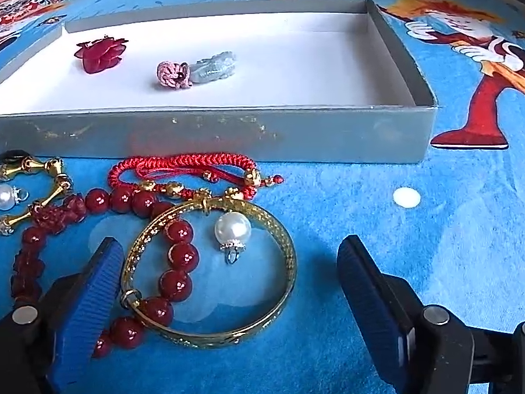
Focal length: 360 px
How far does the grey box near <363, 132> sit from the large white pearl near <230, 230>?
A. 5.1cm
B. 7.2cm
B
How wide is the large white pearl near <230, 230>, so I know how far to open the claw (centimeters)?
1.4cm
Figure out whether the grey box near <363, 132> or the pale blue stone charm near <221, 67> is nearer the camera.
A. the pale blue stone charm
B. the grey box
B
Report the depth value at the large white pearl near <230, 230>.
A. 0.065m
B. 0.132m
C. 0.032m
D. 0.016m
B
